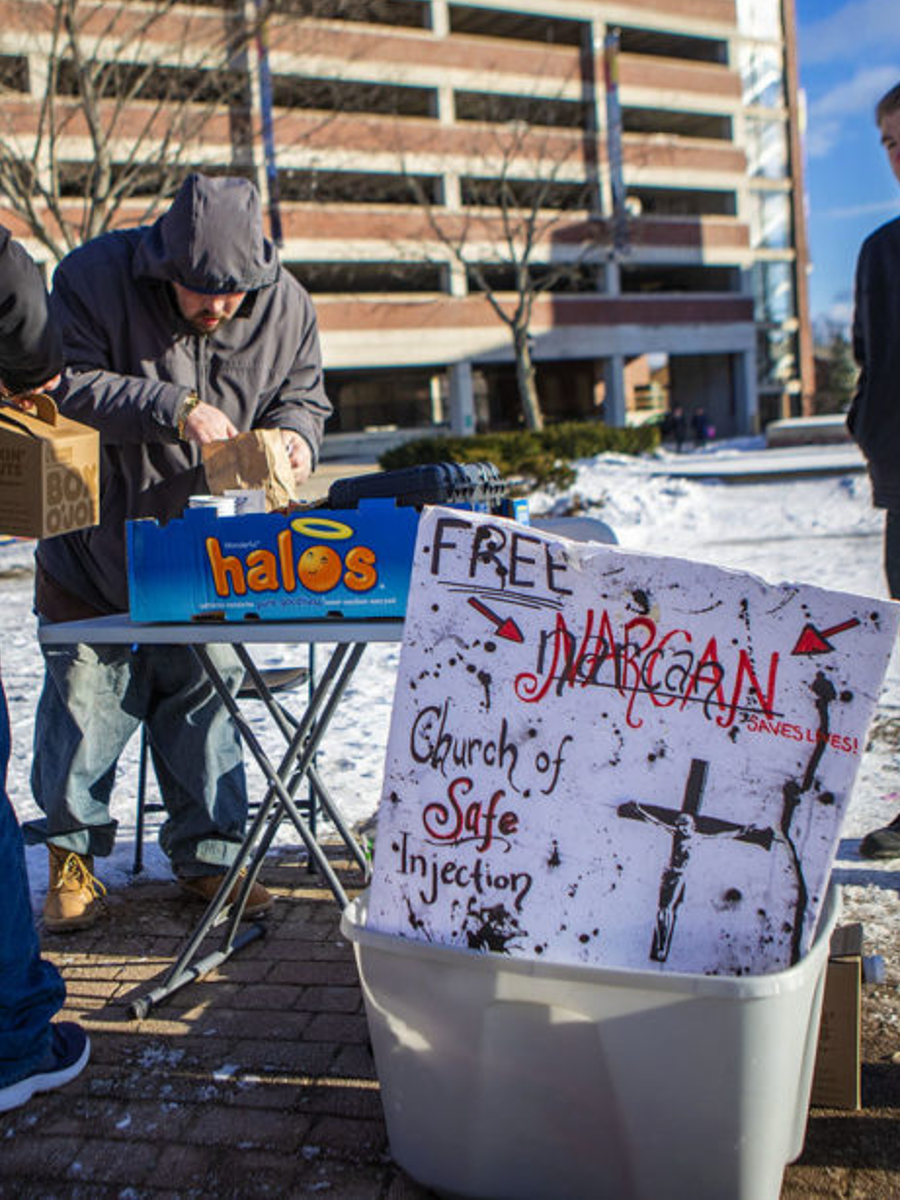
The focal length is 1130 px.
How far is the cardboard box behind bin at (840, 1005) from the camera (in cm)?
201.6
